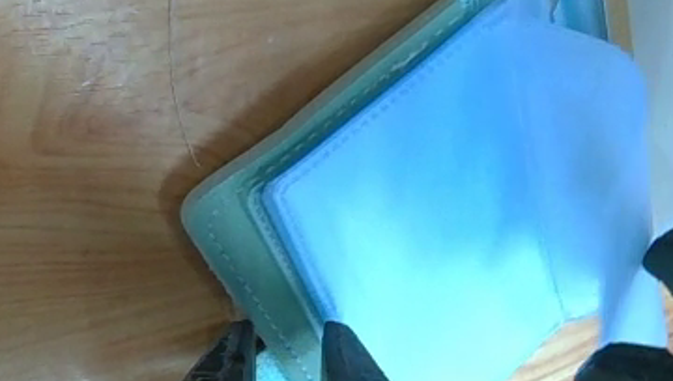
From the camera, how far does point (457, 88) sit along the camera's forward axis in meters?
0.144

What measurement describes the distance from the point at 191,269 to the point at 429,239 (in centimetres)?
4.7

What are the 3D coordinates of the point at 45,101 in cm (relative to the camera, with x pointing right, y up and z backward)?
(-4.0, 1.2, -10.8)

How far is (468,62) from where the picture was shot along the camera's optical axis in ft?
0.470

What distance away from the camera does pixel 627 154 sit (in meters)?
0.173

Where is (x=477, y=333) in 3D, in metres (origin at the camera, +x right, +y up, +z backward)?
(0.030, -0.031, -0.176)

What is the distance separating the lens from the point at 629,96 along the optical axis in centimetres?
16.8

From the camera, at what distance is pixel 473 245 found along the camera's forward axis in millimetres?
163

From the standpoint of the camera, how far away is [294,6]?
126mm

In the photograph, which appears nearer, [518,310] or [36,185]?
[36,185]

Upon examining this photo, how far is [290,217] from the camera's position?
0.134m

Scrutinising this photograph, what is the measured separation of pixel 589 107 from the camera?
0.163m

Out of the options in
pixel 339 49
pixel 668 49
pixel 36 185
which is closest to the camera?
pixel 36 185

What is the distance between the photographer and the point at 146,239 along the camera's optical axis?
0.128 meters

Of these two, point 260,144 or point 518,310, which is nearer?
point 260,144

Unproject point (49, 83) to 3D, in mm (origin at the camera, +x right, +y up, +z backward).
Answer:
(-39, 14, -108)

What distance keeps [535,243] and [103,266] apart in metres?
0.092

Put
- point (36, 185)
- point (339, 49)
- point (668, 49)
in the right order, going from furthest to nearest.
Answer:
1. point (668, 49)
2. point (339, 49)
3. point (36, 185)

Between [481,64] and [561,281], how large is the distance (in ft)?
0.205

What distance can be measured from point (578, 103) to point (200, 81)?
0.257 ft

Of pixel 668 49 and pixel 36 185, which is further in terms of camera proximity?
pixel 668 49

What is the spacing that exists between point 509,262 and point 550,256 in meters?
0.012

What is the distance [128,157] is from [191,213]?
1.4 centimetres
